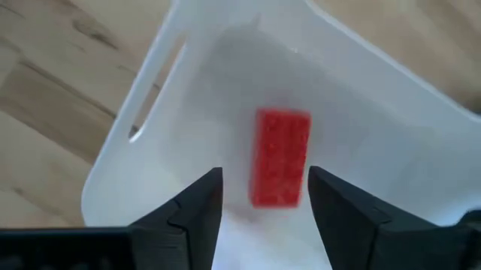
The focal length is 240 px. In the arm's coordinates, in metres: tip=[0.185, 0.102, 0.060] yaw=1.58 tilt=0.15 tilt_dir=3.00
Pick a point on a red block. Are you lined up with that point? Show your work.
Red block: pixel (276, 171)
Going straight down, the gripper lands at: (257, 140)
Gap right in the picture: about 0.010 m
Gap up in the picture: about -0.012 m
Picture right, in the arm's axes = (cos(yaw), sin(yaw)) = (cos(1.58), sin(1.58)) = (-0.009, 1.000)
Picture up, in the arm's axes = (-sin(yaw), cos(yaw)) = (-1.000, -0.009)
Move = gap right * picture right + gap up * picture up = 0.010 * (-0.009, 1.000) + (-0.012) * (-1.000, -0.009) = (0.012, 0.010) m
Target = tip + move = (0.185, 0.102) + (0.012, 0.010) = (0.197, 0.112) m
Distance to move = sqrt(0.012^2 + 0.010^2) = 0.016 m
Lined up (within 0.02 m)? 0.016 < 0.02, so yes
